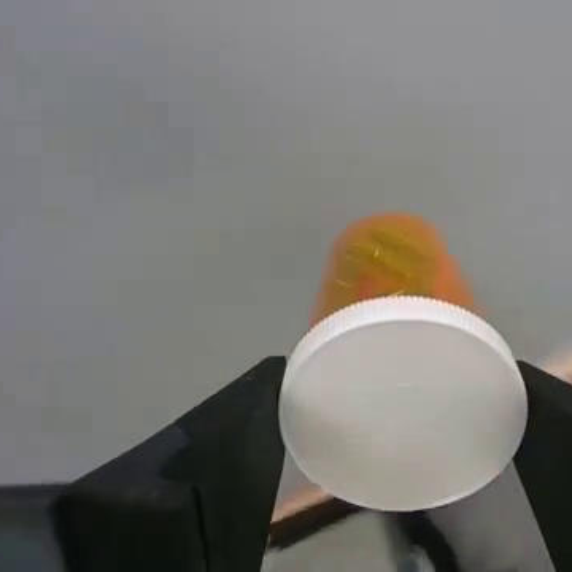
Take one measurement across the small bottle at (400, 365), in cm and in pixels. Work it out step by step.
True size ≈ 4.1 cm
Opposite edges: (283, 439), (478, 317)
Size in the image = √((478 − 283)² + (439 − 317)²) = 230 px
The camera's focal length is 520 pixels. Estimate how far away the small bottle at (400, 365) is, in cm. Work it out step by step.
Depth = focal length × true size / size in the image = 520 × 4.1 / 230 = 9.3 cm
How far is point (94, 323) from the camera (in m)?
0.185
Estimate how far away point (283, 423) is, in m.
0.092
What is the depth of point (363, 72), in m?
0.164
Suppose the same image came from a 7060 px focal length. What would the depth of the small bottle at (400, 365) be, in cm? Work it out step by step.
Depth = focal length × true size / size in the image = 7060 × 4.1 / 230 = 125.9 cm
